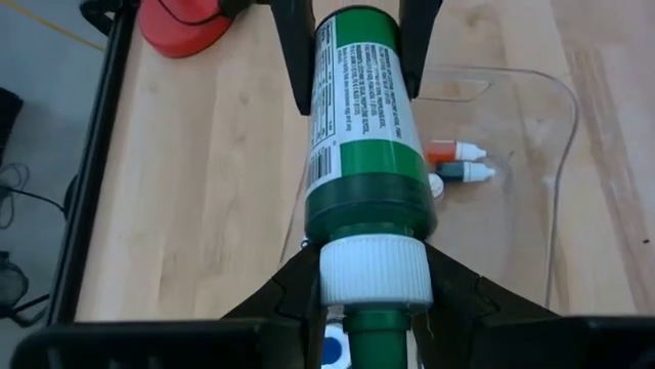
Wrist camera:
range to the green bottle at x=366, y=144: 0.08 meters
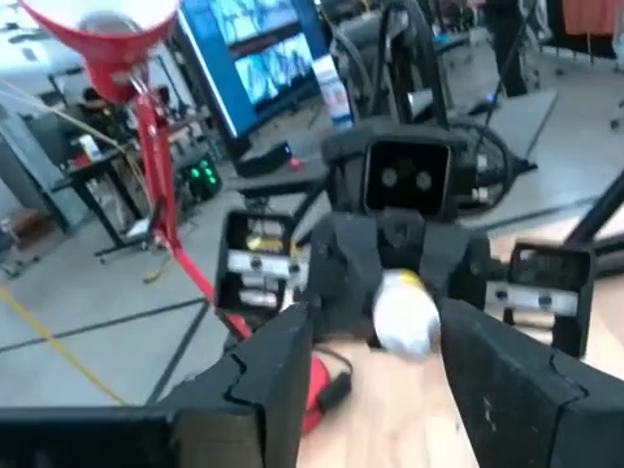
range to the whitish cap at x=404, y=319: 0.11 meters
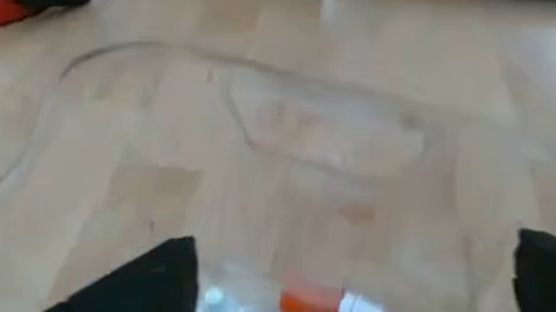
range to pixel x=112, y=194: 0.28 meters
